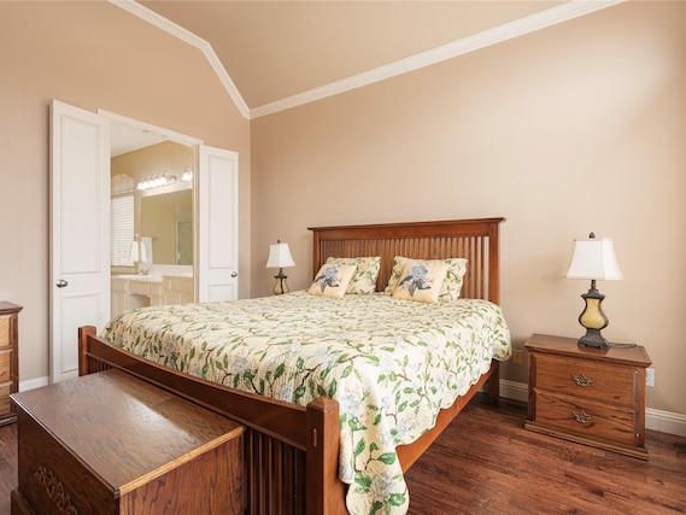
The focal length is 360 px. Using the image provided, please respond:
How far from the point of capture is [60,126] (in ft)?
9.50

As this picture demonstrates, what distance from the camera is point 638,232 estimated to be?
230 cm

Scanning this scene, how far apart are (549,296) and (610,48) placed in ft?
5.79

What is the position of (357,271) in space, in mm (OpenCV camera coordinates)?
(136, 132, 3243)

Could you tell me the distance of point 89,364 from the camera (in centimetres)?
212

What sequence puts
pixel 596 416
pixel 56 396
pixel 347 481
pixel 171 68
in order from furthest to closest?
pixel 171 68 > pixel 596 416 > pixel 56 396 > pixel 347 481

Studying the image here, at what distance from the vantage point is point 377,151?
3518 millimetres

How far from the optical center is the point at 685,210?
7.09 feet

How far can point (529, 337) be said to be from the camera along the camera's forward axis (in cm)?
264

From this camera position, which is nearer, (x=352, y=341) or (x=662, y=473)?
(x=352, y=341)

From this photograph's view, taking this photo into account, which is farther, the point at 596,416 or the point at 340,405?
the point at 596,416

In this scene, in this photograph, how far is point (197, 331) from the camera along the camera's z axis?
1639mm

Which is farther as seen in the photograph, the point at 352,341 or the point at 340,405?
the point at 352,341

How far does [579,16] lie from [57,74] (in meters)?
4.07

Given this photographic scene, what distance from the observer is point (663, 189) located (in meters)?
2.22

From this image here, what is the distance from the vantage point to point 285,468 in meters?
1.20

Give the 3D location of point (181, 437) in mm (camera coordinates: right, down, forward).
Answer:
(-523, 583, 1174)

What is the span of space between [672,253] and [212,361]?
2754mm

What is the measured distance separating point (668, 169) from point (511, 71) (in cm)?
131

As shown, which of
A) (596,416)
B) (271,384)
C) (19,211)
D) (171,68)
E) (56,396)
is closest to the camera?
(271,384)

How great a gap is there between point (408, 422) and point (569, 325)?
1.85 m

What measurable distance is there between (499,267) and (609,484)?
1.50 metres

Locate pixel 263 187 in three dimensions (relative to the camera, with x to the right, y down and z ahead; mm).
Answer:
(-1001, -885, 4544)
